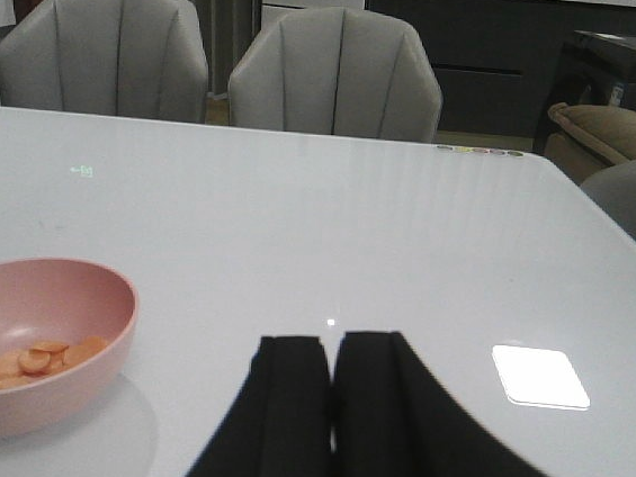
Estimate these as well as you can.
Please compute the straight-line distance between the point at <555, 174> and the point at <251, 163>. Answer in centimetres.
Looks like 43.8 centimetres.
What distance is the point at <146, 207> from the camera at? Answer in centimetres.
60.1 centimetres or so.
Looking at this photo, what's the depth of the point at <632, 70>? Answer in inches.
It's 60.7 inches away.
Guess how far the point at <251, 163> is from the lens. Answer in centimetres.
75.3 centimetres, roughly.
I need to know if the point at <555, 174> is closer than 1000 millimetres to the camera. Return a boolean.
True
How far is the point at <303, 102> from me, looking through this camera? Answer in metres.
1.277 metres or so.
